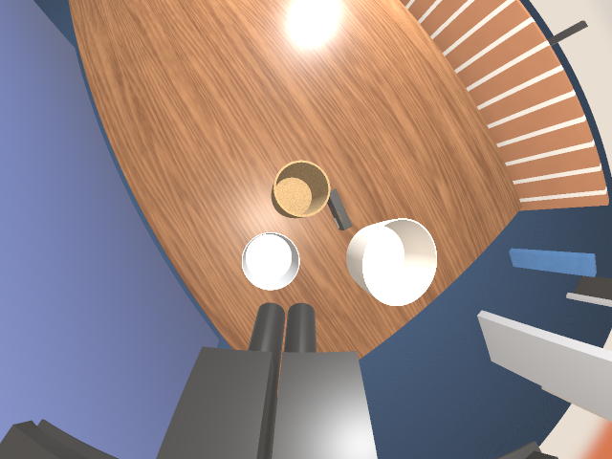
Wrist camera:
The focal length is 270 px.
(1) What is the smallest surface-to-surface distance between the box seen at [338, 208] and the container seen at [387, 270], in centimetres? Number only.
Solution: 1.9
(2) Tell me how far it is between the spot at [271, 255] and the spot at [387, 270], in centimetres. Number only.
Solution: 22.1
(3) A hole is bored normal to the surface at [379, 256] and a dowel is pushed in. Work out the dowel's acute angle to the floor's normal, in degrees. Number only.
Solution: 0
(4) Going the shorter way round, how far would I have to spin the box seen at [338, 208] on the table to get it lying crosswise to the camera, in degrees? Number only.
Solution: 65
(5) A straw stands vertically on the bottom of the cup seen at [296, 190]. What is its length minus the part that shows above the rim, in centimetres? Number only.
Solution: 9.8
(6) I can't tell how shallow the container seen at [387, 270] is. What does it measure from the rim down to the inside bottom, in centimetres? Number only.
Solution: 9.2
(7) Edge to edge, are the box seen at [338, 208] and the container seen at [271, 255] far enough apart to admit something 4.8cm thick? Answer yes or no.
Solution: yes
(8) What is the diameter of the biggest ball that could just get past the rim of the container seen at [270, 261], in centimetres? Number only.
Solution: 8.4
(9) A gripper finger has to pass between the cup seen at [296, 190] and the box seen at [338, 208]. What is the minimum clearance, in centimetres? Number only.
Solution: 1.8
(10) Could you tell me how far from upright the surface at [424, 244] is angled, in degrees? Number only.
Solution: 4
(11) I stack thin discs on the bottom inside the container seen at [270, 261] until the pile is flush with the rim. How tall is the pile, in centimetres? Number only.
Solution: 6.0
